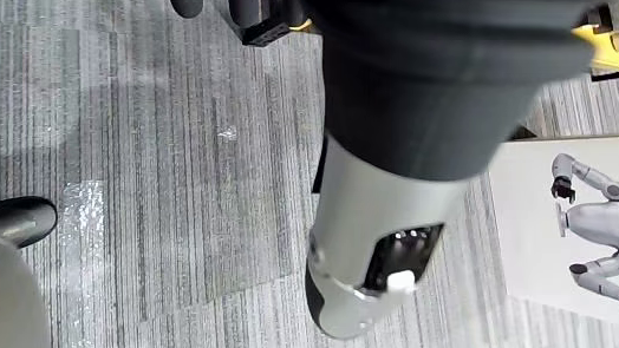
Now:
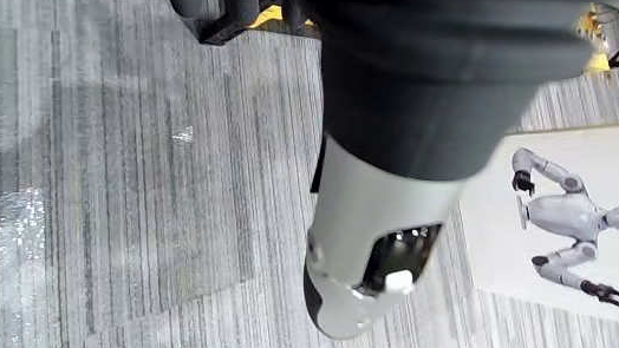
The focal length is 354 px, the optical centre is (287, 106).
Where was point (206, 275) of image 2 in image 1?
[248, 269]
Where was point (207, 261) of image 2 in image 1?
[249, 255]
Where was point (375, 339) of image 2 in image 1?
[408, 339]
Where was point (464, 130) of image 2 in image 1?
on the gripper
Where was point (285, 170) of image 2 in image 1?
hidden
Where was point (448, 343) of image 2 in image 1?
out of view
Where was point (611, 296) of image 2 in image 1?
out of view
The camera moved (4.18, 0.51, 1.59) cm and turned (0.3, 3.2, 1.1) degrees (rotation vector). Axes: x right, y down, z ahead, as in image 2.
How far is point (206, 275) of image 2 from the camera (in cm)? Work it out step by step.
Match in image 1: (248, 269)
Lens distortion: small
Without the rotation = (248, 269) rotated by (-0.3, -3.2, -1.1) degrees = (231, 273)
Parallax in x = 231 − 206 = 25 px
Pixels from centre = 231 − 287 = -56 px
Depth = (focal length × move right − pixels from centre × move ahead) ÷ parallax = (354 × 4.18 − (-56) × 1.59) ÷ 25 = (1479.72 − (-89.04)) ÷ 25 = 1568.76 ÷ 25 = 62.8 cm
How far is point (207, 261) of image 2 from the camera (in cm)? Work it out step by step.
Match in image 1: (249, 255)
Lens distortion: small
Without the rotation = (249, 255) rotated by (-0.3, -3.2, -1.1) degrees = (232, 259)
Parallax in x = 232 − 207 = 25 px
Pixels from centre = 232 − 287 = -55 px
Depth = (focal length × move right − pixels from centre × move ahead) ÷ parallax = (354 × 4.18 − (-55) × 1.59) ÷ 25 = (1479.72 − (-87.45)) ÷ 25 = 1567.17 ÷ 25 = 62.7 cm
